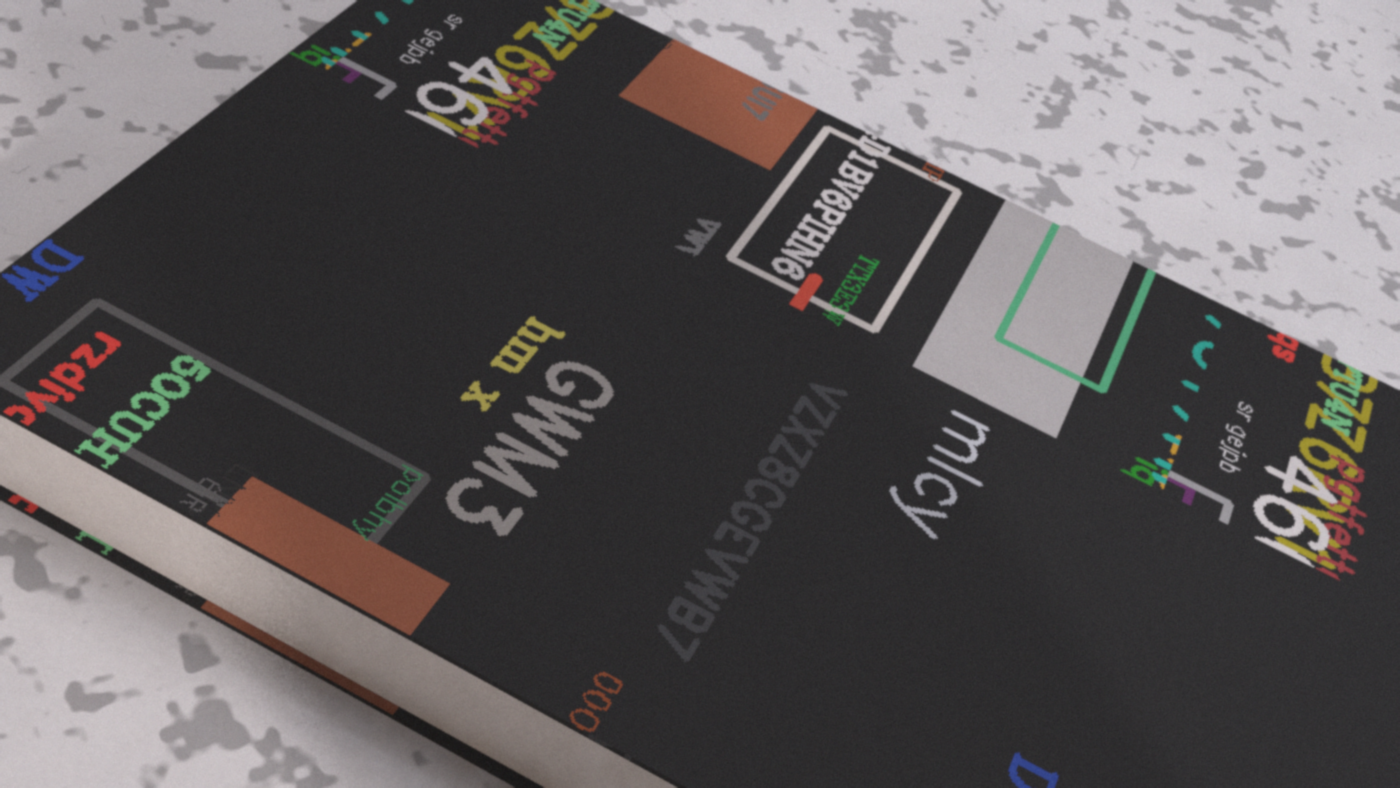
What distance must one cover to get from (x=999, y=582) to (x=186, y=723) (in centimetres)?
10.7

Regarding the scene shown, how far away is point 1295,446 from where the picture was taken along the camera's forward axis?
0.271m

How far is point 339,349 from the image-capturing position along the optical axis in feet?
0.771

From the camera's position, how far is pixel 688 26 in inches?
13.52

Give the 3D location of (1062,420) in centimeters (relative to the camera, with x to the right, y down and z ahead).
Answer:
(5.5, 0.4, 26.2)

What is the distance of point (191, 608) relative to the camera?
0.222m

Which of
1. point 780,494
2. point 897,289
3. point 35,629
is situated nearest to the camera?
point 35,629

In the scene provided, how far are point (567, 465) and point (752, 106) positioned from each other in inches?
3.69

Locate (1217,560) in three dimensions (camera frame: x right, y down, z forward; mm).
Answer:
(75, 24, 249)

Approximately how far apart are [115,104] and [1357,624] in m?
0.211

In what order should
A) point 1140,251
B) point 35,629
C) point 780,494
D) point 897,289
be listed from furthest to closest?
point 1140,251
point 897,289
point 780,494
point 35,629

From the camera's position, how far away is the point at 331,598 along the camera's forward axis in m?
0.211

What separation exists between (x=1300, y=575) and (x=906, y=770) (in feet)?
0.252

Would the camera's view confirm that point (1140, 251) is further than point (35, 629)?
Yes

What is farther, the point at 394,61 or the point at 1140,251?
the point at 1140,251

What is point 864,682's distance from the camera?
21.8 cm

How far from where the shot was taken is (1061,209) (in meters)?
0.332

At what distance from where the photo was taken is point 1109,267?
0.291m

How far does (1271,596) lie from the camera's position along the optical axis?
0.247 m

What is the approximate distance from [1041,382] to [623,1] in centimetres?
12.8

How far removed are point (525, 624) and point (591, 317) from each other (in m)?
0.057

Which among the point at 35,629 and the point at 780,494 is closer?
the point at 35,629

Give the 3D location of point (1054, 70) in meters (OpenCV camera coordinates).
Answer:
(0.075, -0.069, 0.366)
